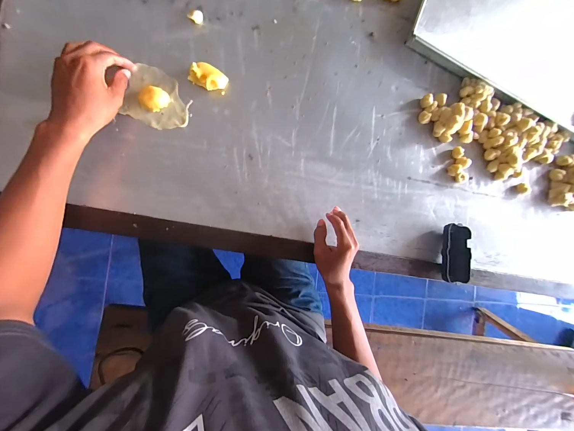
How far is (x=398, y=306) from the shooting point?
1.280m

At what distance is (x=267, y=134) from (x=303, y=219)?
163 mm

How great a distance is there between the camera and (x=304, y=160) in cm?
44.8

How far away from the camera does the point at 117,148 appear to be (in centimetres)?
39.3

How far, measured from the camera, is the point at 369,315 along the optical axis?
4.076ft

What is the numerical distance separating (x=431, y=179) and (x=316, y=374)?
420 millimetres

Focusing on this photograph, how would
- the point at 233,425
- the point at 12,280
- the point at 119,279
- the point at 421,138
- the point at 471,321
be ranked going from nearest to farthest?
1. the point at 233,425
2. the point at 12,280
3. the point at 421,138
4. the point at 119,279
5. the point at 471,321

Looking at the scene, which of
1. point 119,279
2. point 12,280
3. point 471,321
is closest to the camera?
point 12,280

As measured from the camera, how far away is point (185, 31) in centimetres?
41.2

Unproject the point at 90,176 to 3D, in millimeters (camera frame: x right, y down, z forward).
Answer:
(-304, -61, 386)

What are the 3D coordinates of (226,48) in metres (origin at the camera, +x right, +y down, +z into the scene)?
(-0.103, -0.285, 0.424)

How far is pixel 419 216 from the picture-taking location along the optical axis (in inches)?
19.15

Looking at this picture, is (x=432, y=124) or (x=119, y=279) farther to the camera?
(x=119, y=279)

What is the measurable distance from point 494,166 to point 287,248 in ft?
1.502

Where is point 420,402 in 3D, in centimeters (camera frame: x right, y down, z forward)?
(40.8, 57.1, 76.2)

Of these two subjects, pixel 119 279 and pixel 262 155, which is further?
pixel 119 279

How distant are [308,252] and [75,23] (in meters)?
0.517

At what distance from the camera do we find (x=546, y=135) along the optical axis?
1.664 feet

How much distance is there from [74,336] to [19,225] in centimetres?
107.7

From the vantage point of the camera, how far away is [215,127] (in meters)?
0.419

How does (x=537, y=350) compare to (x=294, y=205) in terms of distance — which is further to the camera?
(x=537, y=350)

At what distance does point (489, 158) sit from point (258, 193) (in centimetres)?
47.5

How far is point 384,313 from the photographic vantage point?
1.254 m
